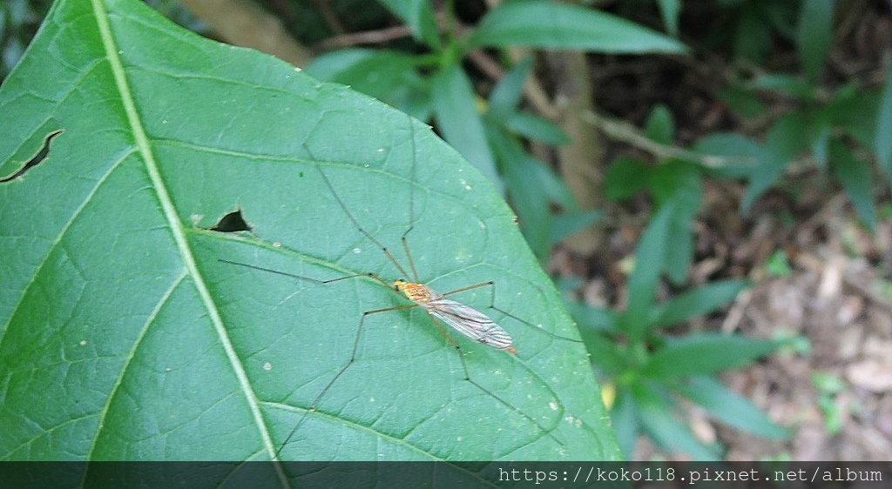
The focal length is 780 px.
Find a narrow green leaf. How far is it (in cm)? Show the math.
Position in the image: (706, 354)
Endpoints: (641, 371), (779, 344)
Apparent span = √((779 − 641)² + (371 − 344)²) = 141 px
Real span ≈ 7.0 cm
Depth = focal length × real span ÷ apparent span = 780 × 7.0 ÷ 141 = 38.7 cm
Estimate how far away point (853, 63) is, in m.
0.52
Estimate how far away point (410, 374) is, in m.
0.15
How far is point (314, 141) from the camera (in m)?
0.16
